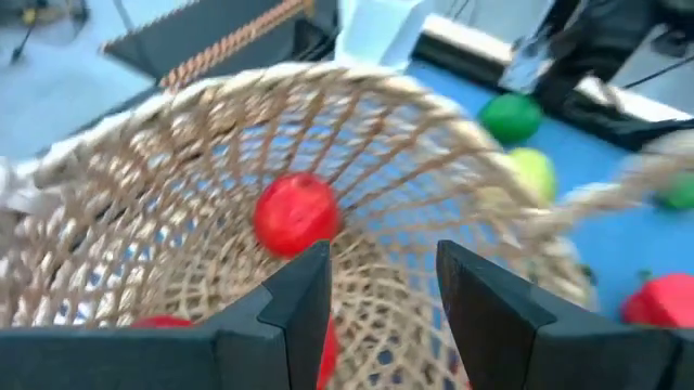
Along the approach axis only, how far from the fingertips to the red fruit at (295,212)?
Along where the gripper points, the separation between its tips and the red fruit at (295,212) is 19.1 centimetres.

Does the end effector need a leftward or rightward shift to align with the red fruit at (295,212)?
In this image, the red fruit at (295,212) sits on the gripper's left.

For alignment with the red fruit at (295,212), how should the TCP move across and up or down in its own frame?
Aligning the claw with the red fruit at (295,212) in the gripper frame takes 5.9 centimetres left and 6.3 centimetres down.

